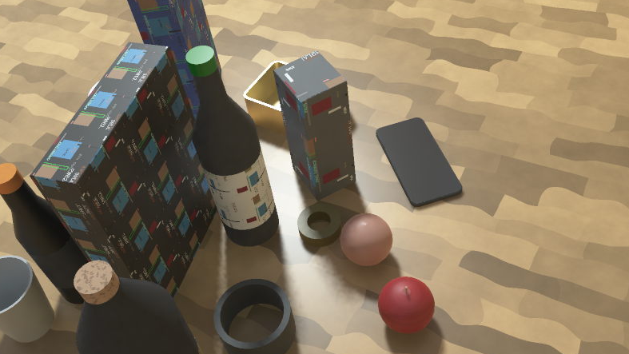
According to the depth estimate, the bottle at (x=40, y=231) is 733 millimeters from the camera.
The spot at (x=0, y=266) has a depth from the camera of 796 millimeters.
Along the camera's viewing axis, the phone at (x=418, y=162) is 927 millimeters out.
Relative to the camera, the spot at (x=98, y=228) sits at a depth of 656 millimeters.
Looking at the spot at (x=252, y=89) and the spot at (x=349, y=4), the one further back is the spot at (x=349, y=4).
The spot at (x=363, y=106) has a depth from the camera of 1024 millimeters.
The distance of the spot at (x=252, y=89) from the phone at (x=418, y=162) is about 283 millimeters.
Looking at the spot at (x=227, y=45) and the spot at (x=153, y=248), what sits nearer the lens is the spot at (x=153, y=248).
